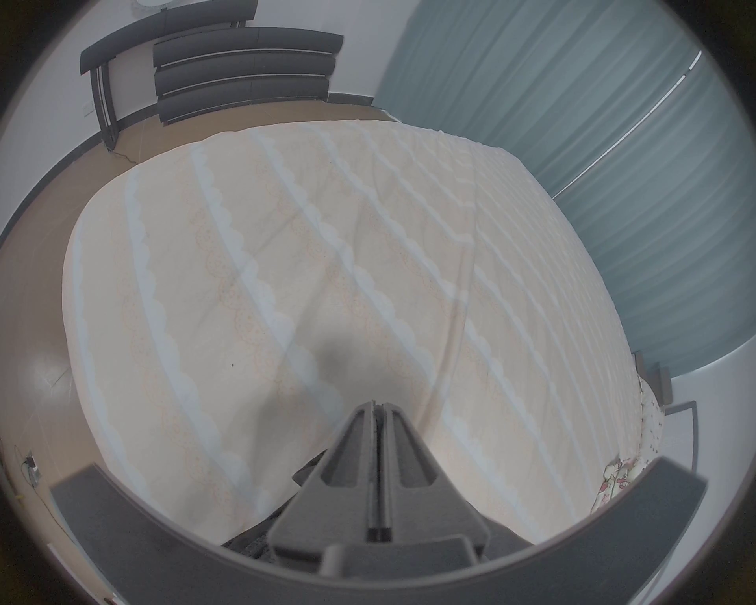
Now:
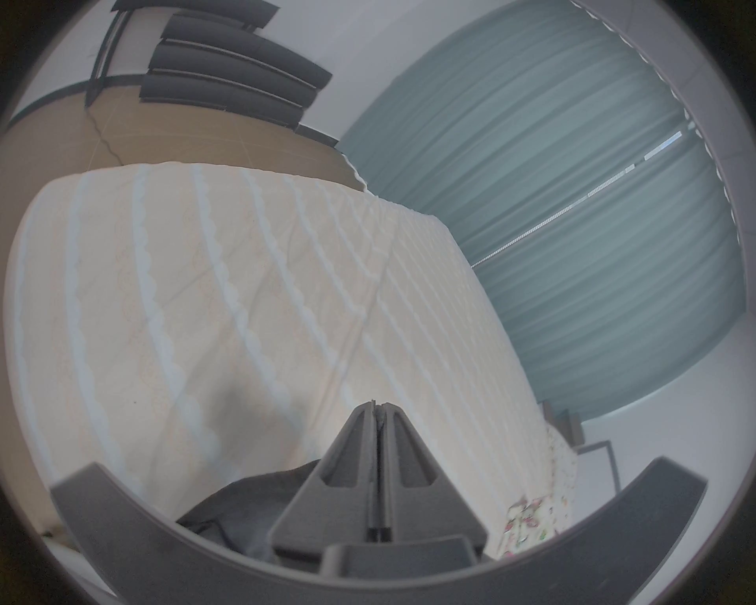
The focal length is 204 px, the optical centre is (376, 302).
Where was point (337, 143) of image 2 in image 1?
[373, 100]
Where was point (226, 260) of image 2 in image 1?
[314, 201]
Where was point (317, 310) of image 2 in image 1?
[422, 241]
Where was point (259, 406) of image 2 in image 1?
[382, 349]
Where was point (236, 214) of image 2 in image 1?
[310, 159]
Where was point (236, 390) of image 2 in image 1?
[354, 333]
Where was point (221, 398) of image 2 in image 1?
[338, 344]
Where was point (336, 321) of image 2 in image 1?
[443, 252]
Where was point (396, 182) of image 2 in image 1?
[448, 123]
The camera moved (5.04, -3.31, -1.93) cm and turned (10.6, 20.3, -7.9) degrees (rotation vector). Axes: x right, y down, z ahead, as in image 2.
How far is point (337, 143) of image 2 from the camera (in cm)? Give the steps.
Match in image 1: (373, 100)
Lens distortion: too large to triangulate
Estimated depth: about 166.2 cm
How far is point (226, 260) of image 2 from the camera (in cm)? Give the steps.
Match in image 1: (314, 201)
Lens distortion: too large to triangulate
Estimated depth: about 19.0 cm
